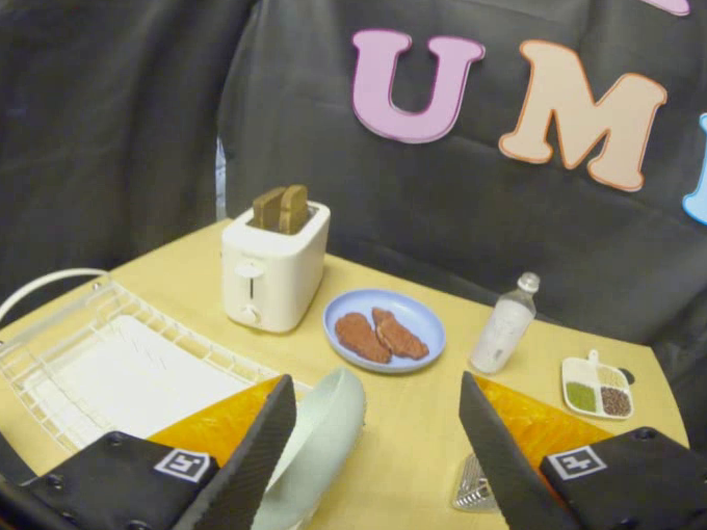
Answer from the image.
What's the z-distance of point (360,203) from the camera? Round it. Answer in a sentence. From where the picture was taken, point (360,203) is about 87 cm away.
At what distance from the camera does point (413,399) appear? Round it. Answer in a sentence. Relative to the camera, point (413,399) sits at a depth of 44 cm.
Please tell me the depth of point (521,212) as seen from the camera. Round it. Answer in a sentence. From where the picture was taken, point (521,212) is about 71 cm away.
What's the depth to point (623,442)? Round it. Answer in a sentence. From the lens, point (623,442) is about 6 cm away.
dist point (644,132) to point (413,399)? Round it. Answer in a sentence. Taking depth into account, point (644,132) and point (413,399) are 79 cm apart.
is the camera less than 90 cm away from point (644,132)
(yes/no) Yes.
